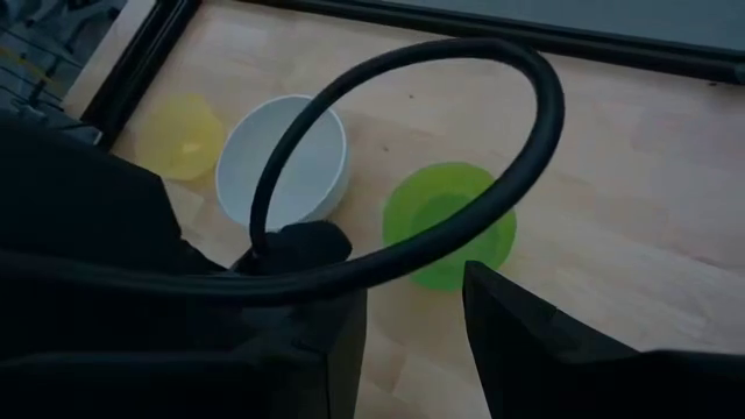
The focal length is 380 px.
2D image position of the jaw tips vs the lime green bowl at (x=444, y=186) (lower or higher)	Lower.
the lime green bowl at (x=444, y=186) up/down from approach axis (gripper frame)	Down 0.06 meters.
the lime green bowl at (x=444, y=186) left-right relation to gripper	Right.
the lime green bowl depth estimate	0.39 meters.
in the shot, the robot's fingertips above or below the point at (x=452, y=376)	Above.
